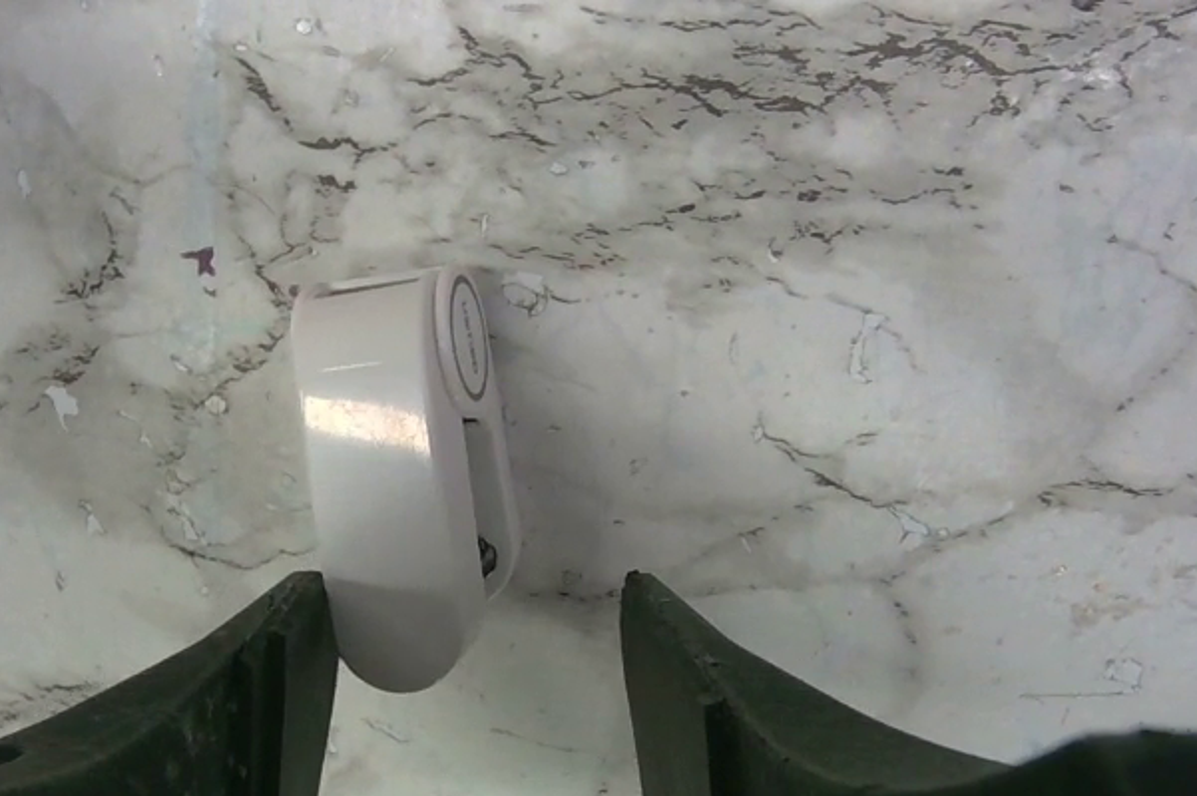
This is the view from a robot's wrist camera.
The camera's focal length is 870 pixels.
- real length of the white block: 63 millimeters
